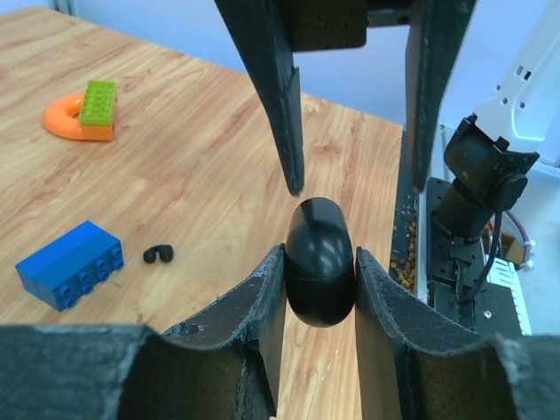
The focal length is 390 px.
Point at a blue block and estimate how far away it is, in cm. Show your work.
Pixel: (77, 260)
Edges: (56, 240), (89, 292)
Size in pixels = sqrt((89 - 56)**2 + (292 - 240)**2) = 62 px
Real size ~ 5.0 cm
Distance = focal length * real size / size in pixels = 390 * 5.0 / 62 = 31.5 cm
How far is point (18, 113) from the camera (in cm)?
46.5
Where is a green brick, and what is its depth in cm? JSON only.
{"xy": [96, 114], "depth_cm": 45.4}
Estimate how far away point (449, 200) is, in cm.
47.1
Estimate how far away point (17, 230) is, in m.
0.35
